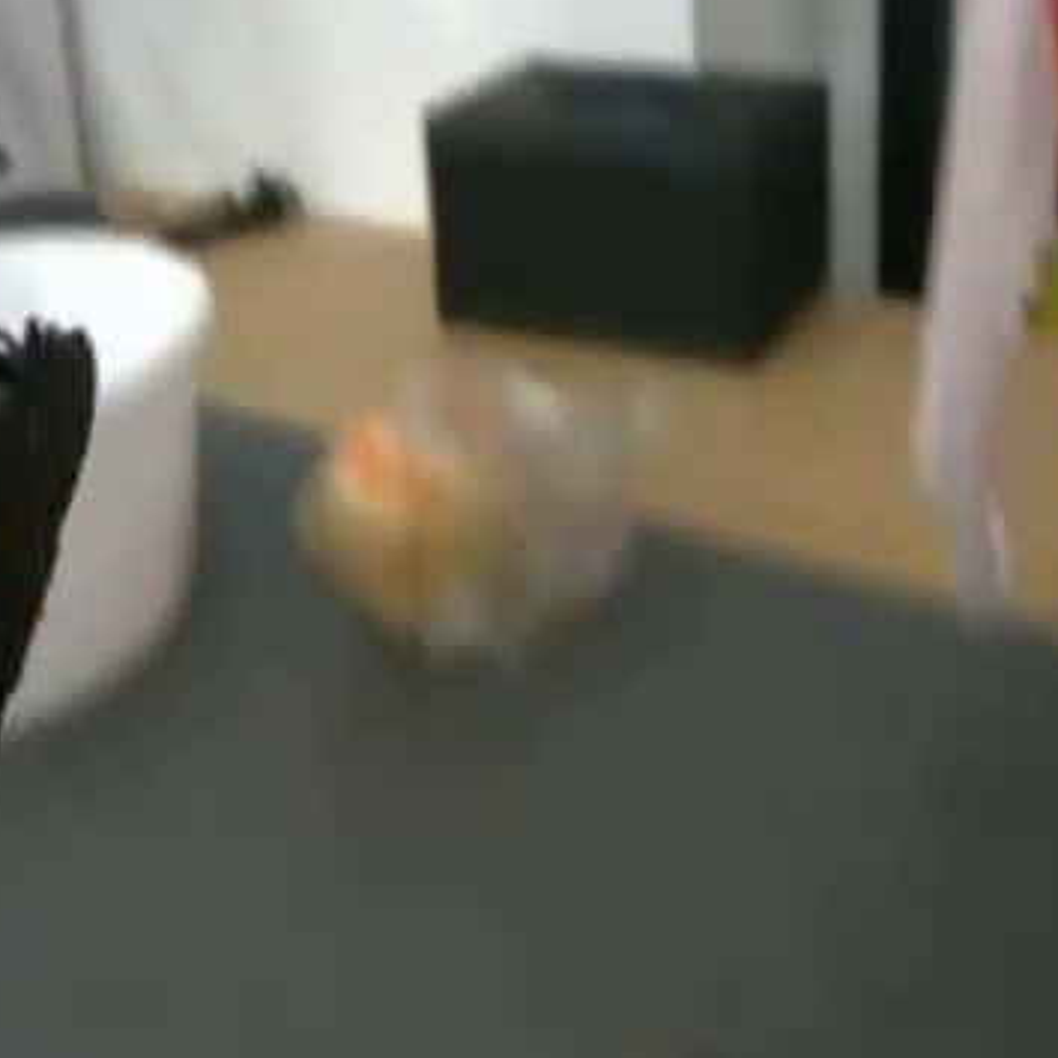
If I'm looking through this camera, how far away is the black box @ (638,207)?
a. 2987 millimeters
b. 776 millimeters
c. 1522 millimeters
b
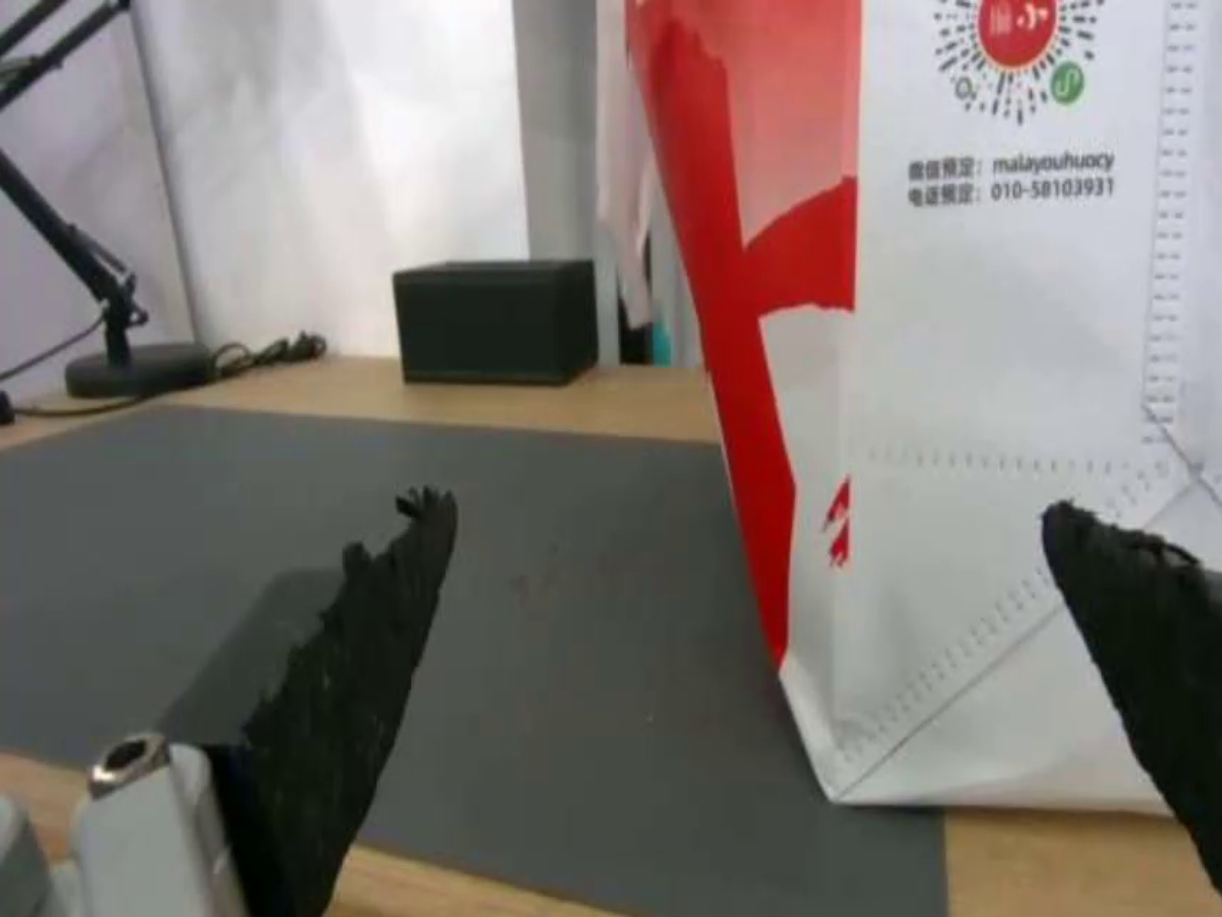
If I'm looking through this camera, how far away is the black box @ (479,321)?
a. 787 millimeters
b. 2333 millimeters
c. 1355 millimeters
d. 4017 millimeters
a
